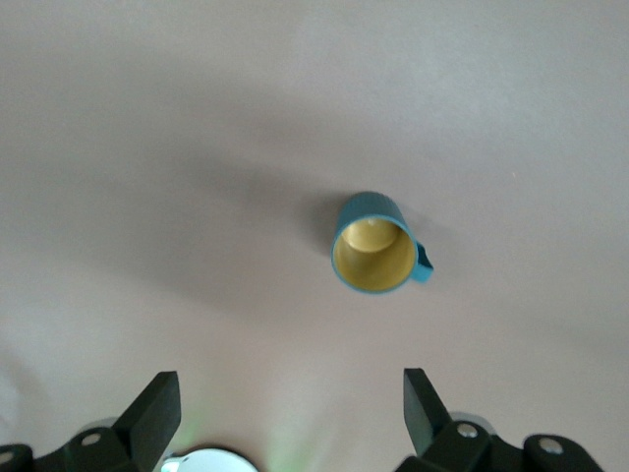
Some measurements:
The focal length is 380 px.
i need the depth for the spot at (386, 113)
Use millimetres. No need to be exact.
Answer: 400
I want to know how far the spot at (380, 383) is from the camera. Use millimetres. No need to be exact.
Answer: 527
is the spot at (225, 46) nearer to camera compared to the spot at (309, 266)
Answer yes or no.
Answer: Yes
